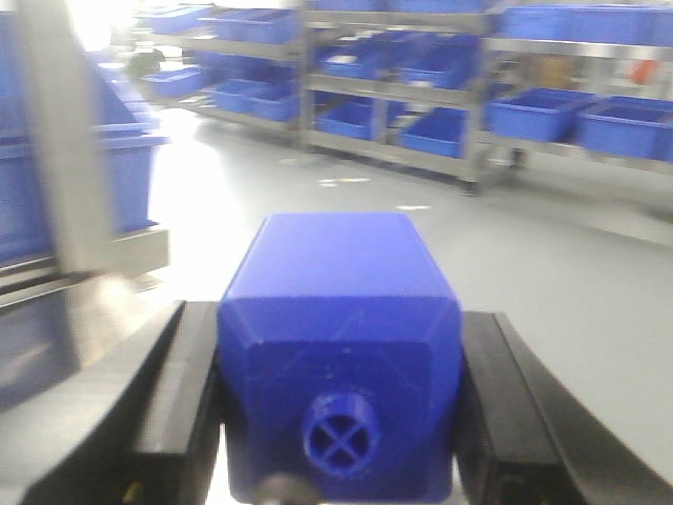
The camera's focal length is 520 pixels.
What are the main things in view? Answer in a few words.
Blue object, gripper fingers, shelves, blue bins, floor
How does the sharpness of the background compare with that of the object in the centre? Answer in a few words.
Background blurry, centre object sharper
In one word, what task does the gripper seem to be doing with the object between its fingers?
Holding
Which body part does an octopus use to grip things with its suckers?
An octopus grips things with its arms, which are lined with suckers.
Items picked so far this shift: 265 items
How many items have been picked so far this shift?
265 items
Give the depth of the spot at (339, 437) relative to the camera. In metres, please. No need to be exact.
0.09 metres
